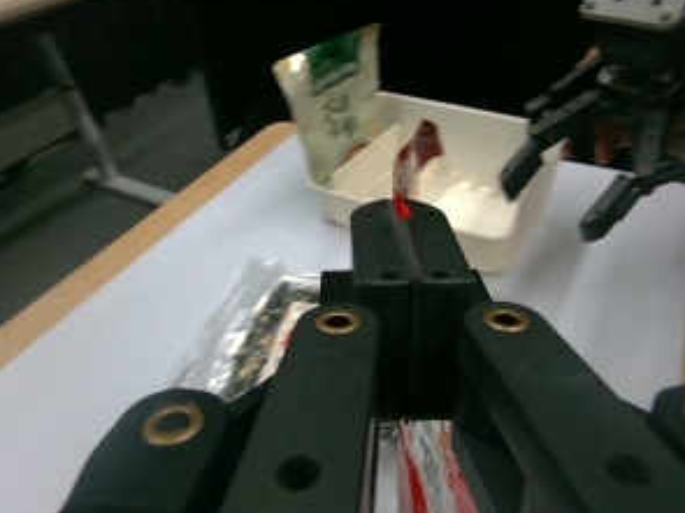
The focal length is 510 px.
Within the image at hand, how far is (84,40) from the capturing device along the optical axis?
2.268 metres

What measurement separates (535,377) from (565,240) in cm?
47.1

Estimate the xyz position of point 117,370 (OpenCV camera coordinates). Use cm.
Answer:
(-18.9, 9.6, 43.0)

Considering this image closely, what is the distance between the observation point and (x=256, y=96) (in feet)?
5.263

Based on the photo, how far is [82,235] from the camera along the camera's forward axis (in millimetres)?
1745

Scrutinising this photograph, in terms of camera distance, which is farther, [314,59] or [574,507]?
[314,59]

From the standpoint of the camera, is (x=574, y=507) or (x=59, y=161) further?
(x=59, y=161)

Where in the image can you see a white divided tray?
[474, 244]

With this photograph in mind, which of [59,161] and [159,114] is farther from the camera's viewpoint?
[159,114]

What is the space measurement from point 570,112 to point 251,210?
1.204 feet

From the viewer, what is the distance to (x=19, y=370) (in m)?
0.442

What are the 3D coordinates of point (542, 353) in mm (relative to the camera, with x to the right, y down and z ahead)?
(28, 14, 69)

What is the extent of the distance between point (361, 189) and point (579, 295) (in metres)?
0.246

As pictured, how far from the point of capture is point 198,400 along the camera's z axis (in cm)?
6.4

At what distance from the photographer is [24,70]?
1990mm

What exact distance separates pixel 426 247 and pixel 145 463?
63mm

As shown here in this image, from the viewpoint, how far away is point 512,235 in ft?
1.399

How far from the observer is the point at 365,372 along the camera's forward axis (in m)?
0.067
